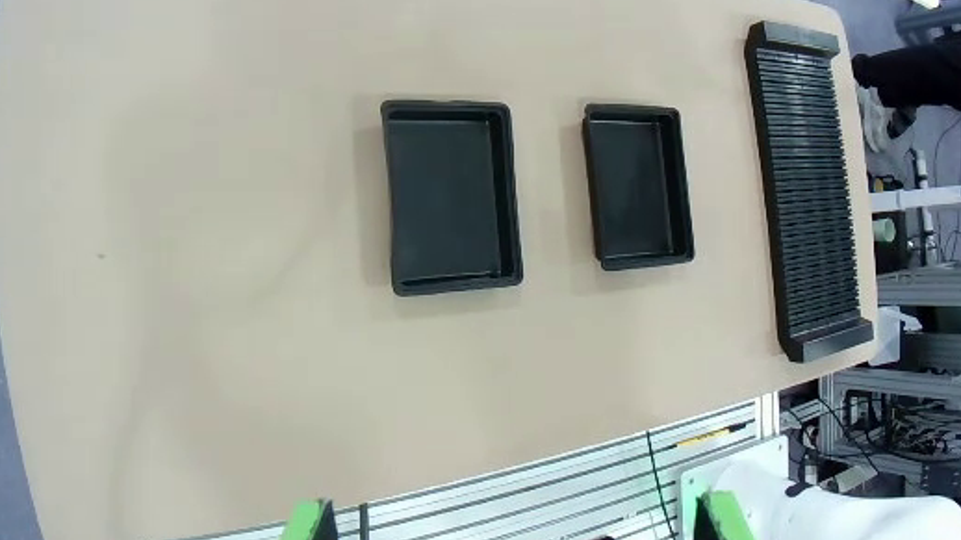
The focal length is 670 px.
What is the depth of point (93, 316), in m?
0.526
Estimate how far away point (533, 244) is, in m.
0.728
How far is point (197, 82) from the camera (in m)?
0.561
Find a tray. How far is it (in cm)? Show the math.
Pixel: (451, 177)
Endpoints: (446, 103), (458, 290)
Apparent size = √((458 - 446)² + (290 - 103)²) = 187 px
Real size ≈ 18.9 cm
Depth = focal length · real size / apparent size = 670 · 18.9 / 187 = 67.7 cm
